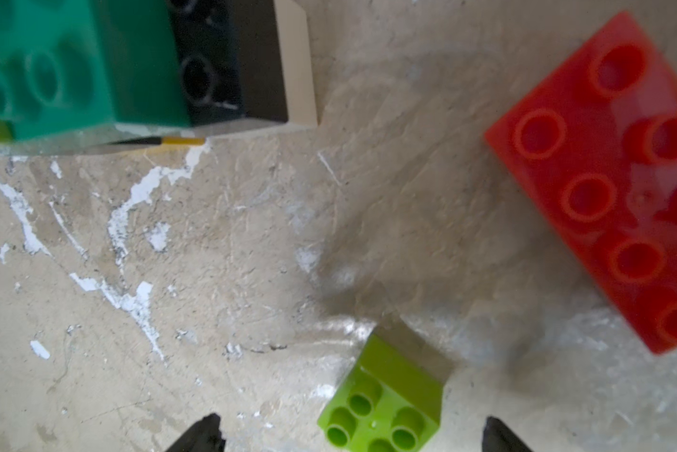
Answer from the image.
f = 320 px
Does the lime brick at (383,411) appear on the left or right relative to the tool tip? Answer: Easy: right.
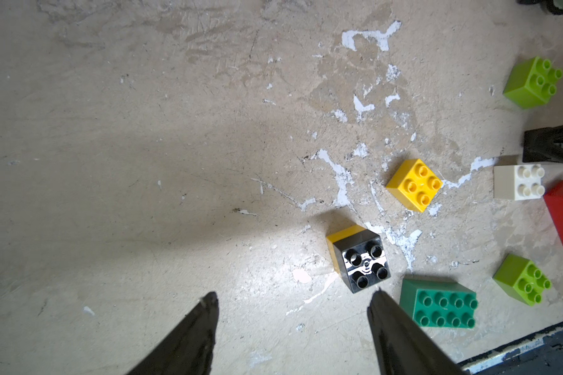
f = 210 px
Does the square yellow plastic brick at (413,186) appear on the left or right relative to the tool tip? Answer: Easy: right.
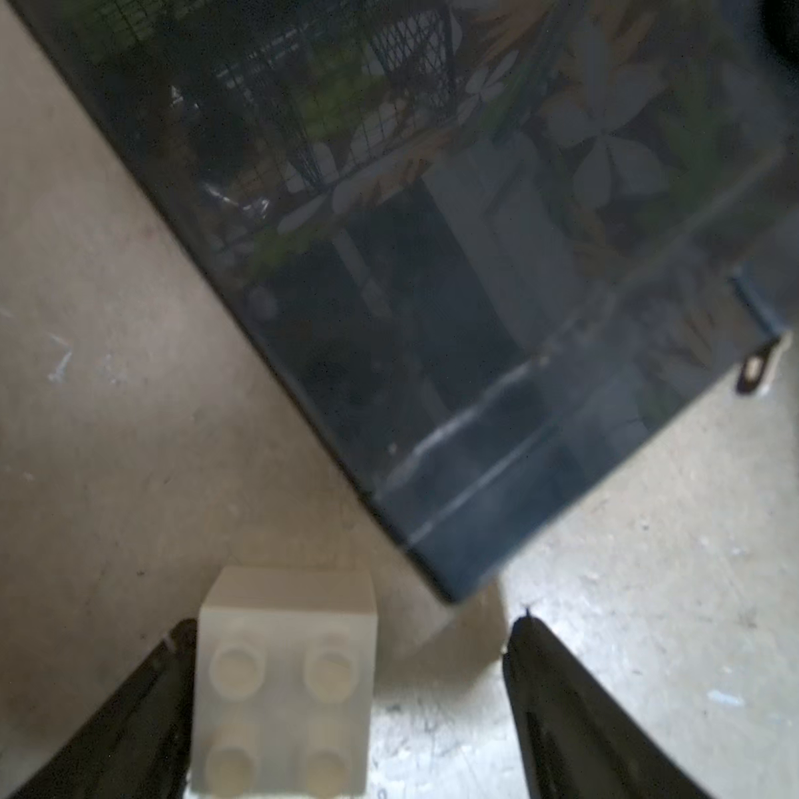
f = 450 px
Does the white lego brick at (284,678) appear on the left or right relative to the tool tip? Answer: Easy: left.
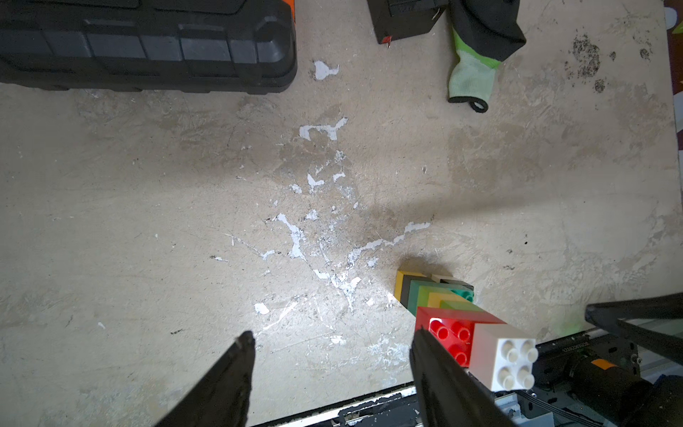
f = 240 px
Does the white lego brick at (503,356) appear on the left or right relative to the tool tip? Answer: Easy: right.
